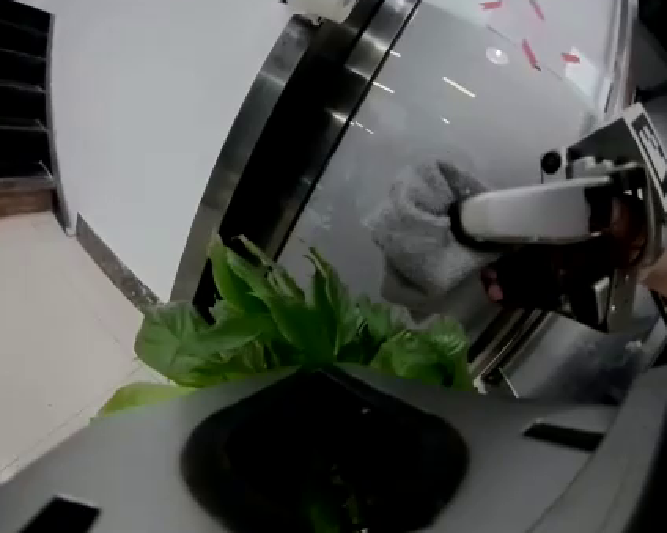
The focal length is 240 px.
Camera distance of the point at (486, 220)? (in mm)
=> roughly 108 millimeters
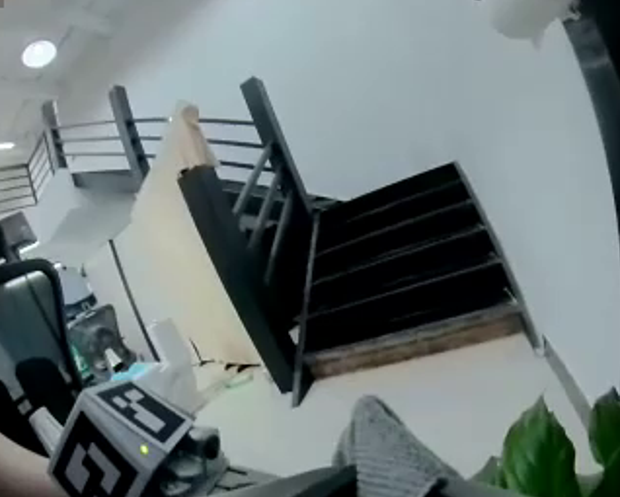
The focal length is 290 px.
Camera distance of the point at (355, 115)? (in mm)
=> roughly 2636 millimeters
